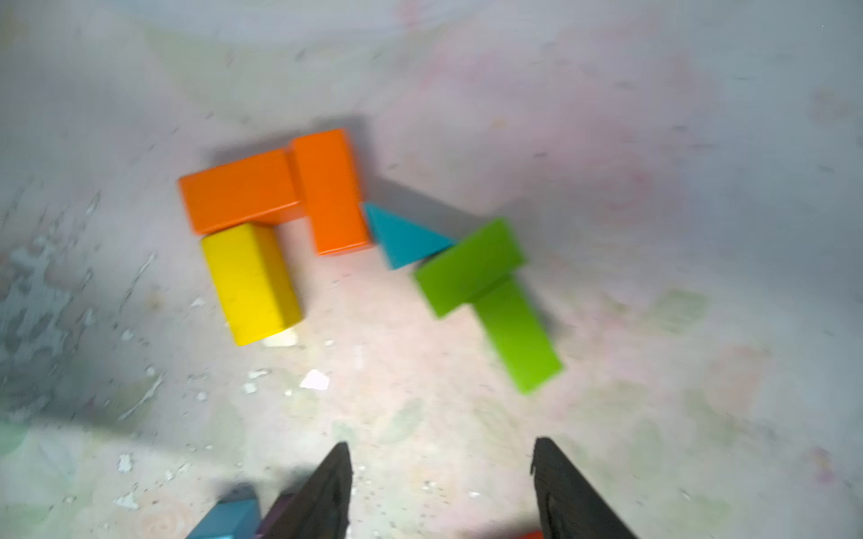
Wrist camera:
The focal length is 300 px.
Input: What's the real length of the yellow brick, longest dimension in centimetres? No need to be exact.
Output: Approximately 6 centimetres.
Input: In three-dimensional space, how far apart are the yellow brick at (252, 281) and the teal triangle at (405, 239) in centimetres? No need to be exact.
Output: Approximately 9 centimetres.
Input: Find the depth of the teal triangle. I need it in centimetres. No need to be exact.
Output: Approximately 17 centimetres.
